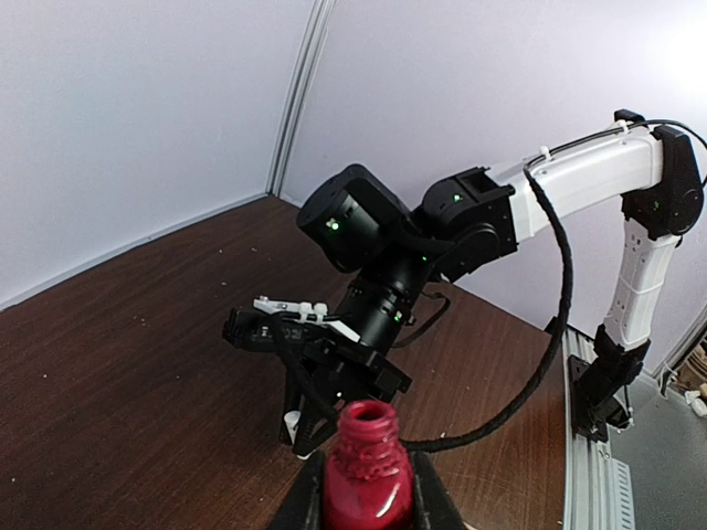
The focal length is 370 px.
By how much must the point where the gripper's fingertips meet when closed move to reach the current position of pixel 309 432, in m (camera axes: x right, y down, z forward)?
(-0.043, 0.071, 0.183)

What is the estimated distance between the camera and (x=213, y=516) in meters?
0.253

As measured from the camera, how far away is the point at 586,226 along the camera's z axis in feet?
2.113

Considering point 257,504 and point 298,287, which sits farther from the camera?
point 298,287

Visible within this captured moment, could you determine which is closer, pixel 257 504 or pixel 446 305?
pixel 257 504

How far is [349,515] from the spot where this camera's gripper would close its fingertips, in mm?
29

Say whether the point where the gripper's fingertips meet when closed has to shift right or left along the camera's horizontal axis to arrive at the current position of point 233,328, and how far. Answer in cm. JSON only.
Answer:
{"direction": "left", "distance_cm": 8.5}

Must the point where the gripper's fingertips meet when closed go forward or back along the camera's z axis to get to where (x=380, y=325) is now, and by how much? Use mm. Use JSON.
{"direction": "forward", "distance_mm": 203}

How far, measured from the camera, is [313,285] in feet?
1.911

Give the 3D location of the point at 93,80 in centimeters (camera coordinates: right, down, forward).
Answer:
(-34.2, -25.0, 34.2)

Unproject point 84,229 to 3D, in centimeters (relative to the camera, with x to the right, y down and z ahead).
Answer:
(-40.4, -6.9, 43.4)

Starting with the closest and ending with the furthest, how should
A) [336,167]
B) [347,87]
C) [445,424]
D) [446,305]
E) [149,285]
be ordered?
1. [445,424]
2. [149,285]
3. [446,305]
4. [347,87]
5. [336,167]

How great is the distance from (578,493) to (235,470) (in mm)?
412

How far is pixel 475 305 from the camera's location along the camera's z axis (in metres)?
0.687

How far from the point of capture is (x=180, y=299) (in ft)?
1.499

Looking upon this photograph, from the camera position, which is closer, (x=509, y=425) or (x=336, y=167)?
(x=509, y=425)

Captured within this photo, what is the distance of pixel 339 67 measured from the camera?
71.0cm

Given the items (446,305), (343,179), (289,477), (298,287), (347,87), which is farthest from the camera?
(347,87)

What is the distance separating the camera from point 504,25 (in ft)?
1.811

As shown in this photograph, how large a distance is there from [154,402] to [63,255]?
0.283 meters

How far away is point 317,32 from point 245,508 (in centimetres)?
83.3

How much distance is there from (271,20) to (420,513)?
29.77 inches

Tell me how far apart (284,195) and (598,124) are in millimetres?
705

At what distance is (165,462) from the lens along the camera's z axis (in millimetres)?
276

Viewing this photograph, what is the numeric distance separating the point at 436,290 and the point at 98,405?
0.570 m

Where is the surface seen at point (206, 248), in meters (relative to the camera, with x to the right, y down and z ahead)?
(-0.257, -0.045, 0.573)

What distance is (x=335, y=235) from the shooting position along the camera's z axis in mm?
277
